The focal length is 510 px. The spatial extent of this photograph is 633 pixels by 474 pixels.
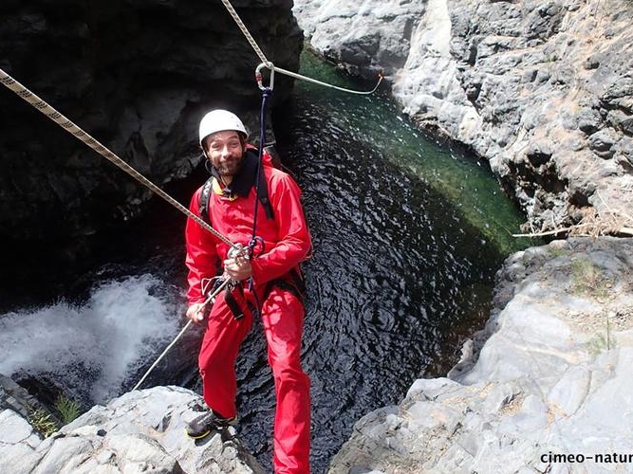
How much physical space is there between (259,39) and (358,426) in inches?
559

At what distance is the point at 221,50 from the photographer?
16.1 m

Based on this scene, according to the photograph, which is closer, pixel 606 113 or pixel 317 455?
pixel 317 455

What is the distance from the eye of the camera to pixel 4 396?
7.63 metres

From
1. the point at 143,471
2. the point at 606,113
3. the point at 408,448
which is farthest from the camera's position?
the point at 606,113

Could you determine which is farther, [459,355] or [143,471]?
[459,355]

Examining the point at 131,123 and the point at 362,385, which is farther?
the point at 131,123

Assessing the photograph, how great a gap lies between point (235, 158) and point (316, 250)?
8986mm

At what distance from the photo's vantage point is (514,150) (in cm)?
1545

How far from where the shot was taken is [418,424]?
647 centimetres

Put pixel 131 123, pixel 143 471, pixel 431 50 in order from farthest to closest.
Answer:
pixel 431 50
pixel 131 123
pixel 143 471

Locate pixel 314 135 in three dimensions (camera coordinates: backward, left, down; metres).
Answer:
(-19.81, 0.08, -3.98)

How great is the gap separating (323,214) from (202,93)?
19.4 ft

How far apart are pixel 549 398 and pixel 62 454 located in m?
5.09

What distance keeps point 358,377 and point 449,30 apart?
54.6ft

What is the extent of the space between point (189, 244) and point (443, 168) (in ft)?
46.2

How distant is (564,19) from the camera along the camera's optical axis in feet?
51.1

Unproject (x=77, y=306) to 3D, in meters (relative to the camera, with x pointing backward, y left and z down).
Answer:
(-11.56, 5.45, 1.59)

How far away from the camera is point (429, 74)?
21235 mm

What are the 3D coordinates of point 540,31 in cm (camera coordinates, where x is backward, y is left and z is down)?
(-1613, -708, -650)

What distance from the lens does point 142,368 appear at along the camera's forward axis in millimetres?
10196

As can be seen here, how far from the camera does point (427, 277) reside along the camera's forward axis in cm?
1277

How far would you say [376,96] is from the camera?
76.7ft
